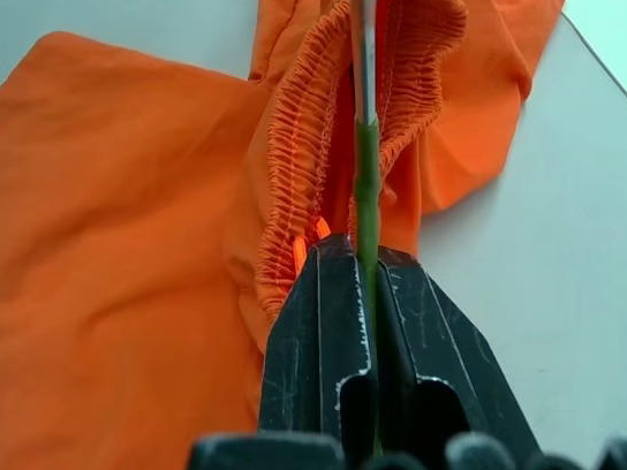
closer: point (47, 257) or point (387, 59) ... point (387, 59)
point (293, 325) camera depth ... 67 mm
closer to viewer point (325, 112) vs point (370, 161) ... point (370, 161)
estimated 3D distance, point (293, 325) to point (47, 257) ... 185 mm
point (316, 302) ↔ point (387, 59) distance ... 83 mm
